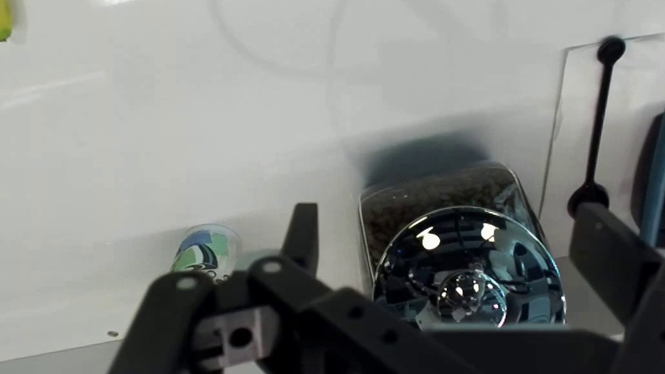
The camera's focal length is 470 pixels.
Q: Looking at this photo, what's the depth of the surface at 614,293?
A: roughly 0.132 meters
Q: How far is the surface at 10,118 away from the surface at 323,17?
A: roughly 0.264 meters
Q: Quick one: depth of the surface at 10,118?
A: roughly 0.390 meters
